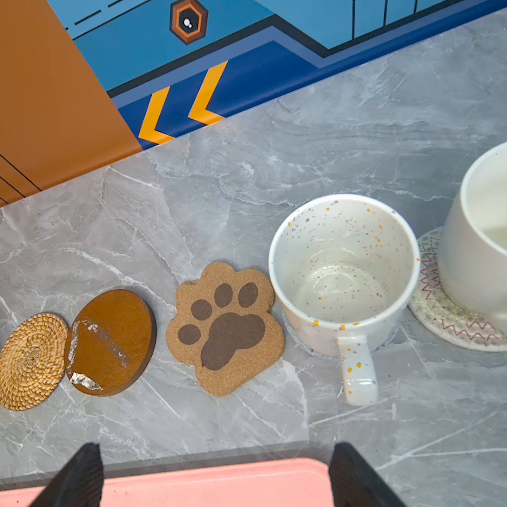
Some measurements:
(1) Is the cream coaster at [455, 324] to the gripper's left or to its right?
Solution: Right!
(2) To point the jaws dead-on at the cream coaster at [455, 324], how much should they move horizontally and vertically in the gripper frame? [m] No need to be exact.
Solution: Shift 0.19m right and 0.06m down.
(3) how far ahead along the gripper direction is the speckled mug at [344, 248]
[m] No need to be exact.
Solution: 0.19m forward.
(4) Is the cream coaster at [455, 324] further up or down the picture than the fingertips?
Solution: In the picture, the cream coaster at [455, 324] appears further up.
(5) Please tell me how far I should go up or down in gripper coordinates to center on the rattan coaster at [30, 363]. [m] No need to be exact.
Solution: Move 0.17m down.
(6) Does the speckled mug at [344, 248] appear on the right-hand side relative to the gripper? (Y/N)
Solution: Y.
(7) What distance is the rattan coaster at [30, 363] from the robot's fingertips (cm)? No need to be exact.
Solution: Roughly 36cm.
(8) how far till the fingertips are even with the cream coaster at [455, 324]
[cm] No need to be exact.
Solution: The cream coaster at [455, 324] is 14cm ahead.
